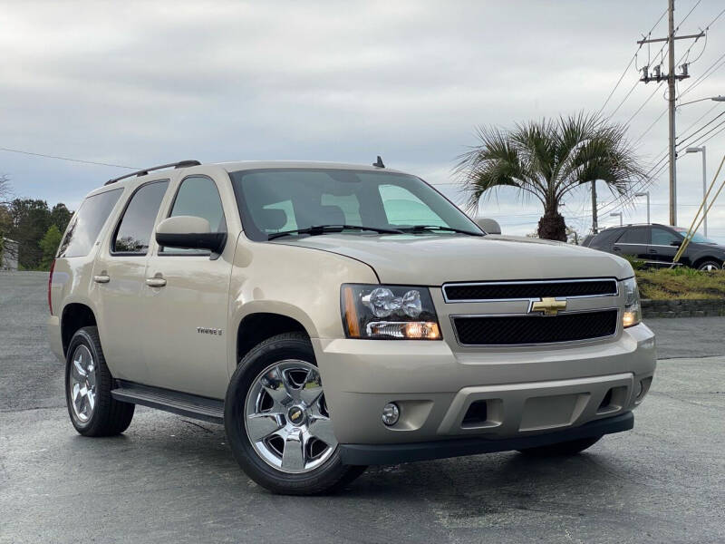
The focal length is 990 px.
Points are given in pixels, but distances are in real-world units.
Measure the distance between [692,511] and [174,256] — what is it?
341 cm

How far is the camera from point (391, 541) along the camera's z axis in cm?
434

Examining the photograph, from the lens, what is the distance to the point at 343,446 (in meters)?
4.82

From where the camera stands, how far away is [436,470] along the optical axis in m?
5.88

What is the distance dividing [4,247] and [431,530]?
7681cm

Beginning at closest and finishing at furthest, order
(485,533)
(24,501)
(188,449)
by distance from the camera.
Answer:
(485,533), (24,501), (188,449)

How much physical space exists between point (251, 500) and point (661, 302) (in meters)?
15.3

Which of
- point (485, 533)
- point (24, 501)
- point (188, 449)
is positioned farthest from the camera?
point (188, 449)

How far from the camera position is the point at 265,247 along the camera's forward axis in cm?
546

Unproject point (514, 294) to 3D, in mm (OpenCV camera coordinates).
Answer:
(749, 110, 4871)

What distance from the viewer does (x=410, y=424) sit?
473cm

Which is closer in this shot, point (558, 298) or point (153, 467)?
point (558, 298)

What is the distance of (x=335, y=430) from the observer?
4.81 metres

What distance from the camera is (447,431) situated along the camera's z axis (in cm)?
473

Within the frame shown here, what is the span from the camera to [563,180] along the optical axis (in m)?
22.0

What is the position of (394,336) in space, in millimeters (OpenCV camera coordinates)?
(154, 310, 4719)

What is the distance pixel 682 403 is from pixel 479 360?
4633mm

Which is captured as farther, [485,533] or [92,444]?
[92,444]

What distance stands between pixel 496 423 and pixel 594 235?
80.1ft

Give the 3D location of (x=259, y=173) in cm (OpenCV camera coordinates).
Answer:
(-65, -62, 627)

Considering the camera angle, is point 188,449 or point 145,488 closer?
point 145,488

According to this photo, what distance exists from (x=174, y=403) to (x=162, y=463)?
0.45 m

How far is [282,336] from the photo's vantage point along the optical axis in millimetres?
5188
